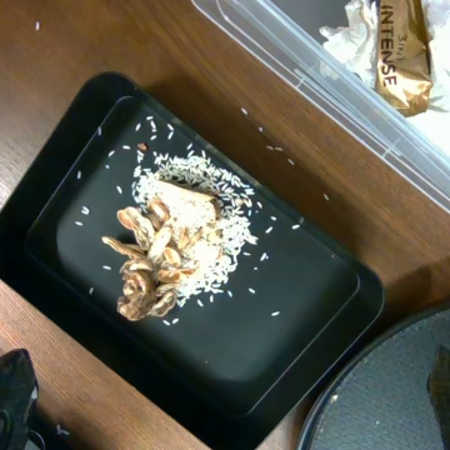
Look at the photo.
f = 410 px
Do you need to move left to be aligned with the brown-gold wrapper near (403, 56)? No.
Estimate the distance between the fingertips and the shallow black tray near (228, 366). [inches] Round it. 10 inches.
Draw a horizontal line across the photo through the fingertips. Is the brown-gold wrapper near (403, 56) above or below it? Above.
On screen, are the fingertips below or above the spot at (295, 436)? Above.
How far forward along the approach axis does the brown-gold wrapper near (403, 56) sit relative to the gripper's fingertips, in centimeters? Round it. 23 centimeters.
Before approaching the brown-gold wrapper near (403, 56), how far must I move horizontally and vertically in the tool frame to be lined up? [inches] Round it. 4 inches right, then 2 inches up.
